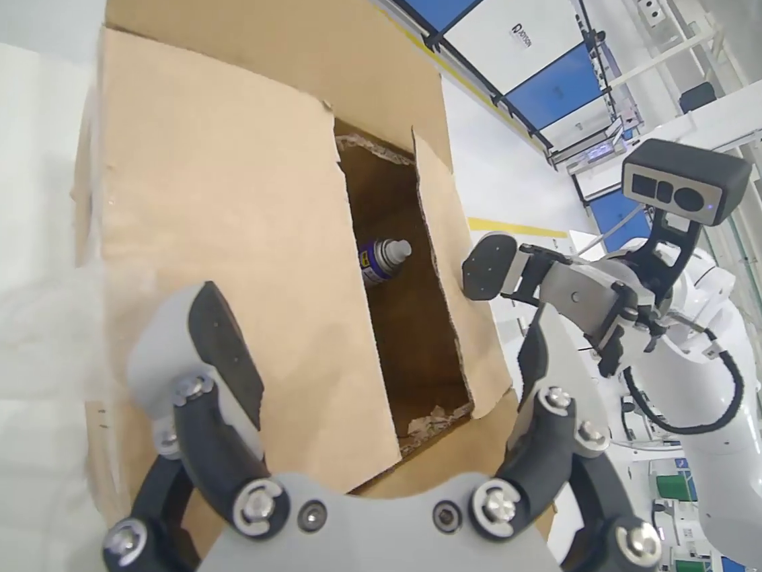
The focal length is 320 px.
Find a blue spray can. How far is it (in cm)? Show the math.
Position in the image: (381, 259)
Opposite edges: (382, 239), (390, 278)
Apparent span = sqrt((390 - 382)**2 + (278 - 239)**2) = 40 px
True span ~ 4.0 cm
Distance = focal length * true span / apparent span = 320 * 4.0 / 40 = 32.0 cm
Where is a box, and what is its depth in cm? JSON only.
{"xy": [263, 126], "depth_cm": 17.7}
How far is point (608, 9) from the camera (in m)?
4.16
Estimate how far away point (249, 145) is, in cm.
16.8
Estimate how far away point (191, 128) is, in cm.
14.6
